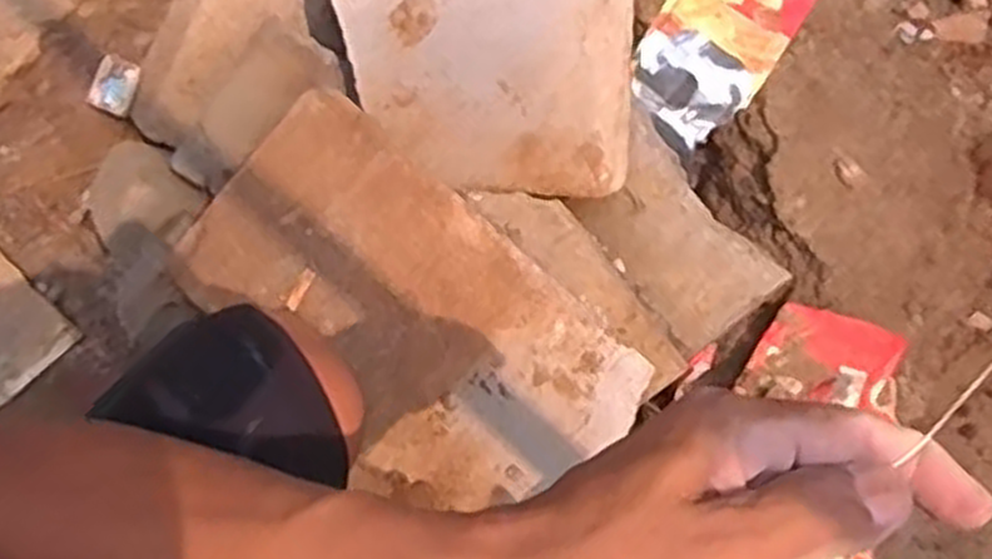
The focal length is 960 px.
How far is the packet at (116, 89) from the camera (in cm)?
91.2
